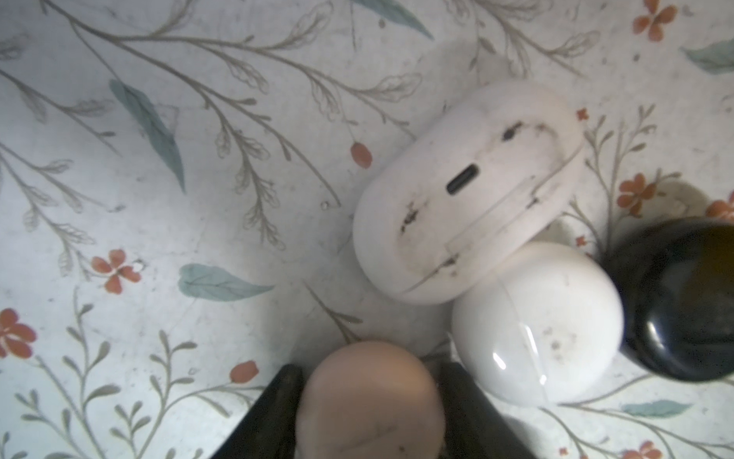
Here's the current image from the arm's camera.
[INFO] camera range to point (x=357, y=17): 77 millimetres
[INFO] estimated depth of point (x=202, y=312): 91 millimetres
[INFO] point (x=208, y=364) camera distance: 95 millimetres
[INFO] lens-to-point (x=190, y=346) distance: 93 millimetres
[INFO] point (x=357, y=17) to point (x=208, y=364) dist: 119 millimetres
[INFO] dist point (x=600, y=366) to point (x=276, y=34): 132 millimetres
